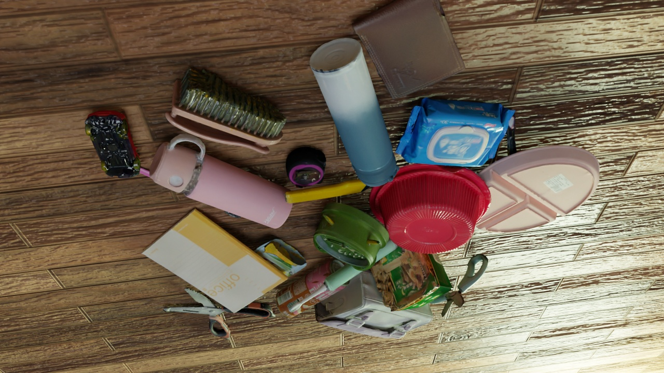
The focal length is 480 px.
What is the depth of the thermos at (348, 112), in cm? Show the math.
Opposite edges: (331, 40), (376, 186)
Physical span across the line of sight: about 20.1 cm
Span in pixels = sqrt((376 - 331)^2 + (186 - 40)^2) = 153 px
Distance from the camera = focal length * physical span / span in pixels = 480 * 20.1 / 153 = 63.1 cm
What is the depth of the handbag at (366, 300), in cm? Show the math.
Opposite edges: (326, 298), (430, 321)
Physical span across the line of sight: about 21.4 cm
Span in pixels = sqrt((430 - 326)^2 + (321 - 298)^2) = 107 px
Distance from the camera = focal length * physical span / span in pixels = 480 * 21.4 / 107 = 96.0 cm
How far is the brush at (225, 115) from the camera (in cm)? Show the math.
Opposite edges: (173, 85), (281, 138)
Physical span across the line of sight: about 15.1 cm
Span in pixels = sqrt((281 - 173)^2 + (138 - 85)^2) = 120 px
Distance from the camera = focal length * physical span / span in pixels = 480 * 15.1 / 120 = 60.4 cm
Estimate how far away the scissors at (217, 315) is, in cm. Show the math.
Opposite edges: (163, 308), (274, 316)
Physical span across the line of sight: about 22.5 cm
Span in pixels = sqrt((274 - 163)^2 + (316 - 308)^2) = 111 px
Distance from the camera = focal length * physical span / span in pixels = 480 * 22.5 / 111 = 97.3 cm
